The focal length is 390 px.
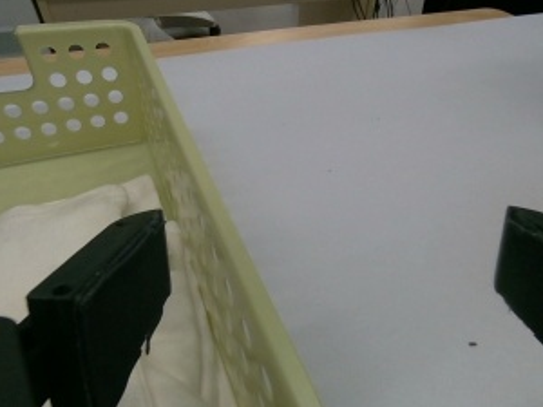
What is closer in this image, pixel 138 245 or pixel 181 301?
pixel 138 245

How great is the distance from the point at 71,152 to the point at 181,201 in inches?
5.55

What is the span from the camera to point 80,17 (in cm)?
122.9

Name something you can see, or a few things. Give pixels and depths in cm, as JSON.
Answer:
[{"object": "cloth", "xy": [15, 250], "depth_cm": 18.7}]

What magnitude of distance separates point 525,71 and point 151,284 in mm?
467

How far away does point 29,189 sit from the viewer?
25.0 centimetres

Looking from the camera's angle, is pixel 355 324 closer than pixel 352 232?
Yes

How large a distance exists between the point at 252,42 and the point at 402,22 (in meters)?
0.237

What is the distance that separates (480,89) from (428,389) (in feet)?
1.029

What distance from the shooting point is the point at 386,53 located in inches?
16.86

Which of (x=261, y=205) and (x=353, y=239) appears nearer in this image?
(x=353, y=239)

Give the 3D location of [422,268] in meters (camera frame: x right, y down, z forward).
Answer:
(0.084, 0.036, 0.214)

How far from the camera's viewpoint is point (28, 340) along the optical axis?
63 mm

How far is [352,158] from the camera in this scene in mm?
286

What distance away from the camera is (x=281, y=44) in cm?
43.4

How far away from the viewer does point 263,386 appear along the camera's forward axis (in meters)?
0.107

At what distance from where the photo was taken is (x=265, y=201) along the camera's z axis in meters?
0.251

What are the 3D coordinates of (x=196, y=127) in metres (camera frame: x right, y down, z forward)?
(-0.059, -0.060, 0.312)
